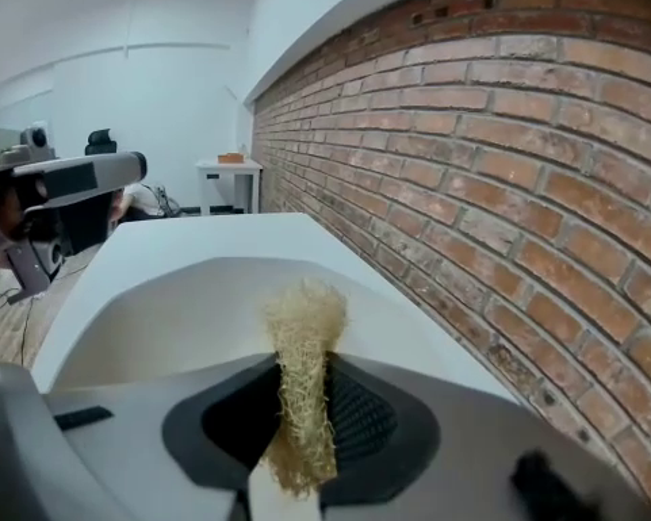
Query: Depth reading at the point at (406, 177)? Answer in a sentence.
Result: It's about 47.9 centimeters away.
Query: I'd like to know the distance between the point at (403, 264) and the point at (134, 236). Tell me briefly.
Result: 73.4 centimeters or so.
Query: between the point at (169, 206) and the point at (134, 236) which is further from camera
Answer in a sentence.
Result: The point at (169, 206) is farther.
